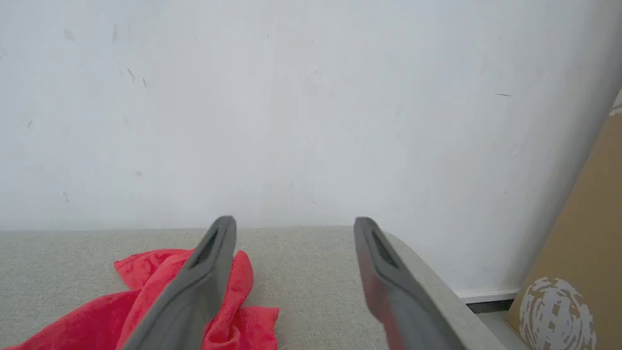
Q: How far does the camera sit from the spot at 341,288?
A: ~36.4 cm
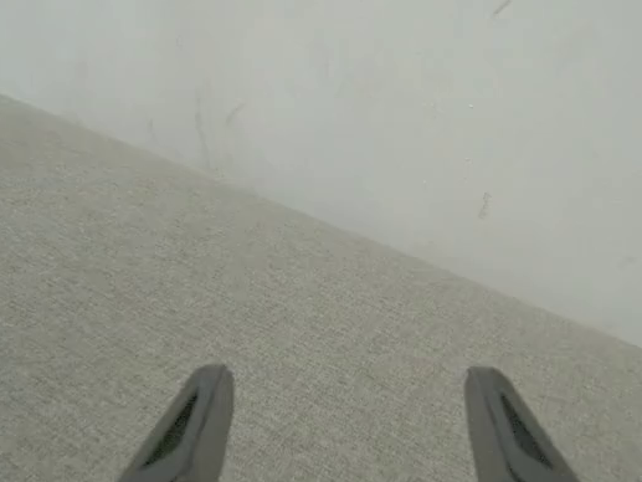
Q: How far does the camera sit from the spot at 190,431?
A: ~9.0 cm
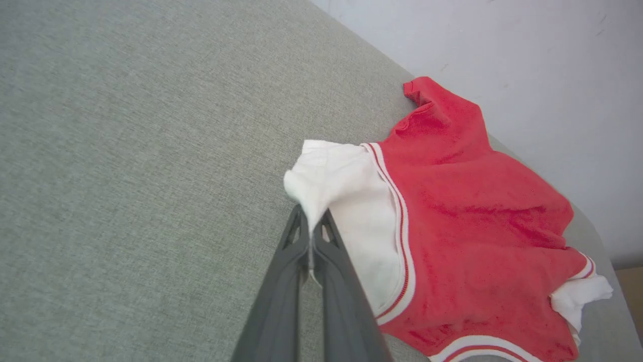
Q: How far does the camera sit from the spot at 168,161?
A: ~15.8 cm
